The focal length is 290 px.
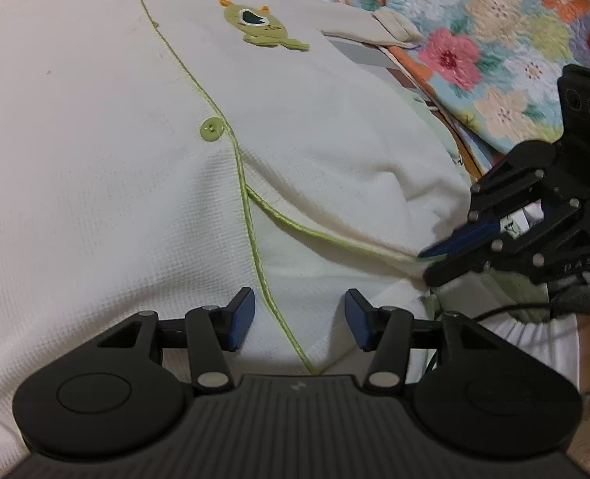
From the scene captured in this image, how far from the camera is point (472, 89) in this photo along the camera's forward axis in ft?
1.585

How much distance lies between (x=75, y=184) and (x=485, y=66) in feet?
2.363

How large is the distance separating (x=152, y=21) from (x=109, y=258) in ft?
0.921

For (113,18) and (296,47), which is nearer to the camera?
(113,18)

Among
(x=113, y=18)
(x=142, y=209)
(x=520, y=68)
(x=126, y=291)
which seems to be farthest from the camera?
(x=520, y=68)

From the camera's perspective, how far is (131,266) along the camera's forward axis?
112 mm

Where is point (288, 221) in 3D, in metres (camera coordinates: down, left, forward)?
(-0.010, 0.003, 0.164)

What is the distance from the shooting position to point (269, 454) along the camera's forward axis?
0.042 meters

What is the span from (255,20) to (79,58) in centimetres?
25.3

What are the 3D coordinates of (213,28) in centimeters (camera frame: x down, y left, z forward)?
(-24.7, 9.6, 26.7)

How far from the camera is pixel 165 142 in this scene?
6.17 inches

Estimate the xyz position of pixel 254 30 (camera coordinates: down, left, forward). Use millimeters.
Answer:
(-269, 53, 303)

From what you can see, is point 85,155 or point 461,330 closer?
point 461,330

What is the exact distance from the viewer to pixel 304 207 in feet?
0.571

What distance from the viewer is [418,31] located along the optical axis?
53.2cm

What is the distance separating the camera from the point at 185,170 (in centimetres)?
15.0

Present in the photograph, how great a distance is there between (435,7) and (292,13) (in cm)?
39.8

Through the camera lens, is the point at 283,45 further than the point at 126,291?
Yes

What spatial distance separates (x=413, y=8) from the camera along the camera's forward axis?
0.513 meters

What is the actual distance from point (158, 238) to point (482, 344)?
13.8 cm

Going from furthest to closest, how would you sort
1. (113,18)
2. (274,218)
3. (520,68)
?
1. (520,68)
2. (113,18)
3. (274,218)

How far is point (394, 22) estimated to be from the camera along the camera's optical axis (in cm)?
52.1

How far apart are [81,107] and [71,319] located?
0.151 meters
